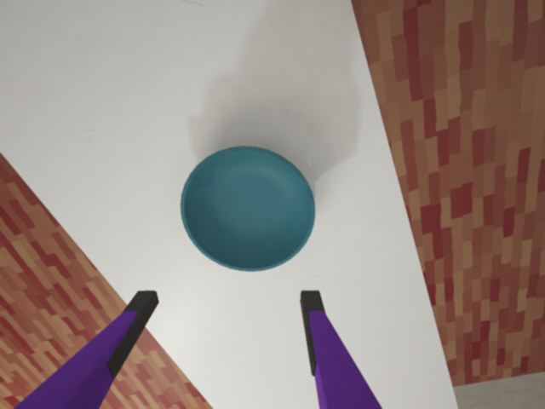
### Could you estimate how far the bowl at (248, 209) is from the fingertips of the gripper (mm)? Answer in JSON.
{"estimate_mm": 91}

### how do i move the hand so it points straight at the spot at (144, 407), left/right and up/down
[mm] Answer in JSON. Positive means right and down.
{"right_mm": -144, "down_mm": 271}

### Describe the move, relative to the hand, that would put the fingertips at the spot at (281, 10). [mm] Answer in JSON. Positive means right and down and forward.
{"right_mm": 27, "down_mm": -143, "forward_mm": 100}

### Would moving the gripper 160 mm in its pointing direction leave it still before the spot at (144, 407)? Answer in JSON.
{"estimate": false}

